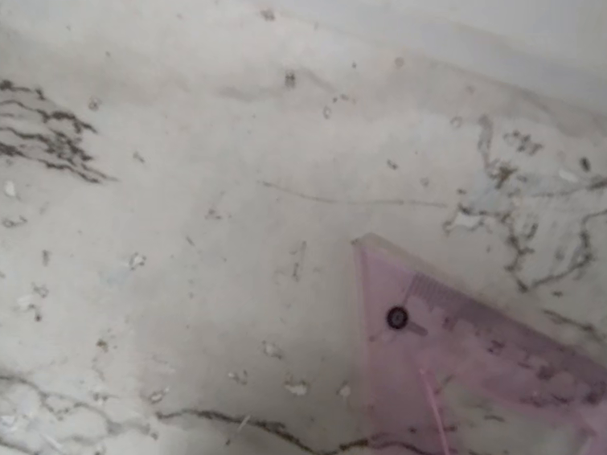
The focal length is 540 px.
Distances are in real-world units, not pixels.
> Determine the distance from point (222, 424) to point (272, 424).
roughly 1.0 cm
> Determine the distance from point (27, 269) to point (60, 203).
roughly 1.4 cm
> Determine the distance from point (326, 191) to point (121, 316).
roughly 4.7 cm
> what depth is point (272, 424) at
roughly 10.5 cm
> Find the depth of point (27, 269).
roughly 11.0 cm
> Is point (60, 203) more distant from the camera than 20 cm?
no
